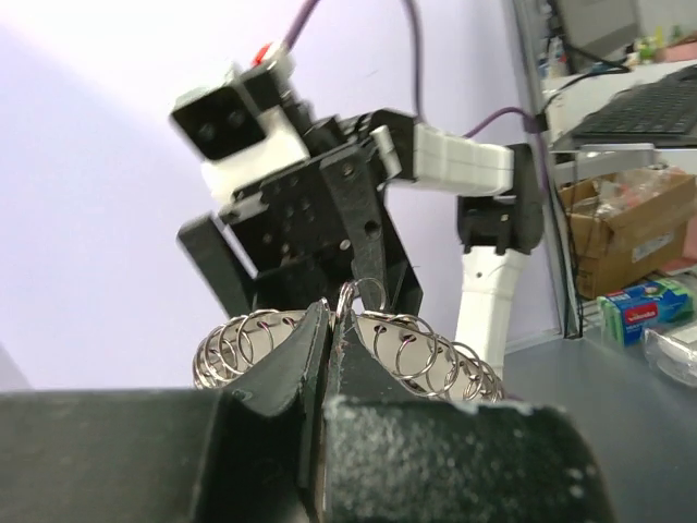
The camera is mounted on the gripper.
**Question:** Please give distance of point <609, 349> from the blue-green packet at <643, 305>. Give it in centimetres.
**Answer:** 9.5

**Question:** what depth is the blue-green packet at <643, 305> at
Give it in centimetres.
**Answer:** 70.0

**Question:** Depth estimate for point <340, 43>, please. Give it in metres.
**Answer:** 0.657

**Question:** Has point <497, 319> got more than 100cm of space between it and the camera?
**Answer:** no

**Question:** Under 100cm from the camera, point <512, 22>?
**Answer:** yes

